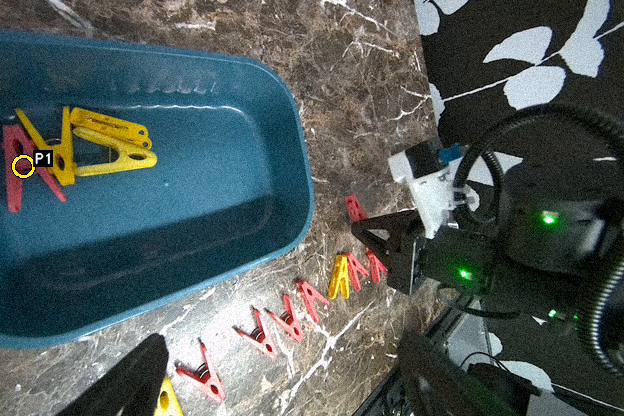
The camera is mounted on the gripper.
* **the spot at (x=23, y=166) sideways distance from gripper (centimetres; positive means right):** -18.3
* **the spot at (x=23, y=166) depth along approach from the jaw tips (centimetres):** 10.2
